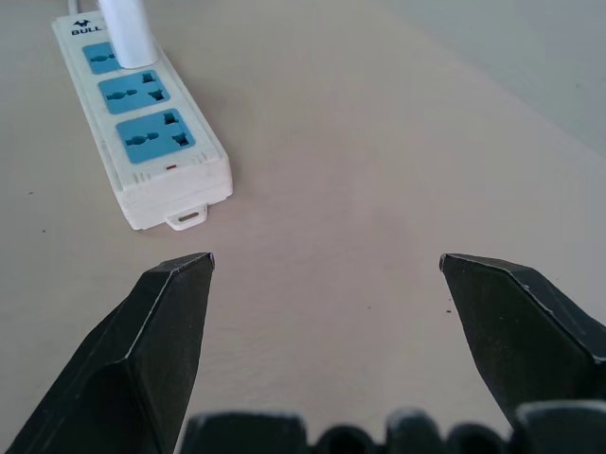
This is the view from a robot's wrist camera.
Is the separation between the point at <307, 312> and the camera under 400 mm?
yes
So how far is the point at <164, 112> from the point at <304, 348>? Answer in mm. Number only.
146
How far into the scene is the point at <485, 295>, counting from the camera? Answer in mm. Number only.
82
